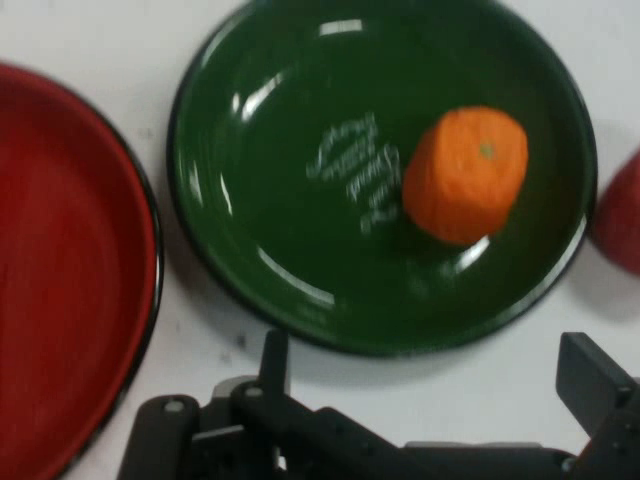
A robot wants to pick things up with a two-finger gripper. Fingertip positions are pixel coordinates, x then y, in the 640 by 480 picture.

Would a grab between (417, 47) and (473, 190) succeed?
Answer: No

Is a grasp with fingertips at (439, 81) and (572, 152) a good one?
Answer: No

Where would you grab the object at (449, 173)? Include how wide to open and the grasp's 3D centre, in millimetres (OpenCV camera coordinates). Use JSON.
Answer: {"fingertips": [[393, 145], [526, 227]], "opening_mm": 80, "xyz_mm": [72, -28, 316]}

